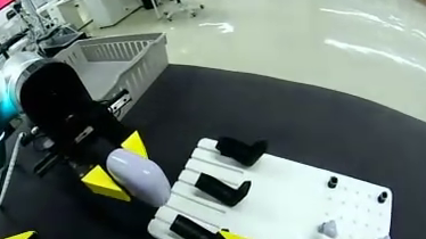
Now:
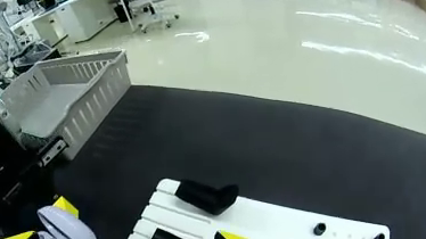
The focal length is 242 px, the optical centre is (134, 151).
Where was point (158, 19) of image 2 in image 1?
[184, 8]
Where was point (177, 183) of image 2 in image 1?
[214, 142]
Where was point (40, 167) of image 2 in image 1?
[110, 113]
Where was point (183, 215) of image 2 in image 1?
[220, 167]
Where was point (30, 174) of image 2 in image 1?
[100, 119]
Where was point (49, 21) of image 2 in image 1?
[74, 5]
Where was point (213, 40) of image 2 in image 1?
[237, 31]
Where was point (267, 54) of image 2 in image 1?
[289, 47]
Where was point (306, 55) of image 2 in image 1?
[328, 51]
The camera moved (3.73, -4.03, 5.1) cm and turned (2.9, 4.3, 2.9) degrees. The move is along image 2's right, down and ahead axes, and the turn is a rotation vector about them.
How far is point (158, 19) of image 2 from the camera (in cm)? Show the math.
In image 1: (184, 8)
Lens distortion: too large to triangulate
Depth ≈ 290.1 cm
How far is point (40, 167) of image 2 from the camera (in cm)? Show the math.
In image 1: (110, 113)
Lens distortion: too large to triangulate
Depth ≈ 20.9 cm
